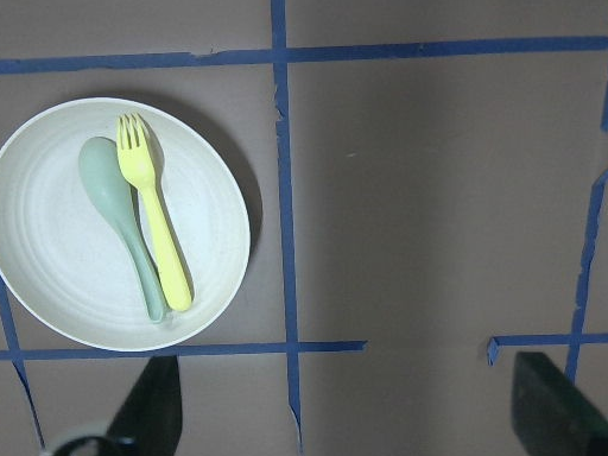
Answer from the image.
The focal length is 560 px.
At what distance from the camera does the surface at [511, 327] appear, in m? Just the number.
0.463

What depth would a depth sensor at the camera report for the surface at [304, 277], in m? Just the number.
0.452

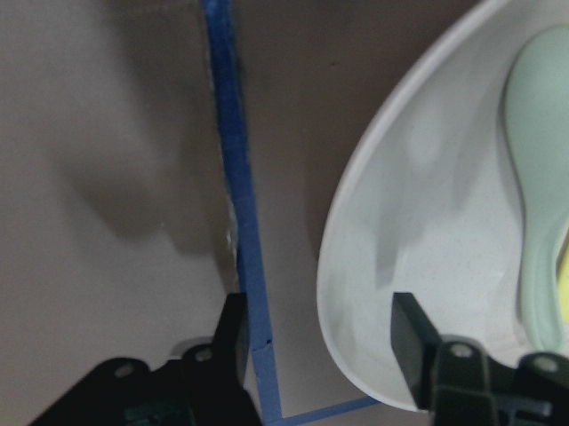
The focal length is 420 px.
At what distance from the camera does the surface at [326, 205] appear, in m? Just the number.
0.153

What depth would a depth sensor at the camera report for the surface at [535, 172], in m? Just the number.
0.149

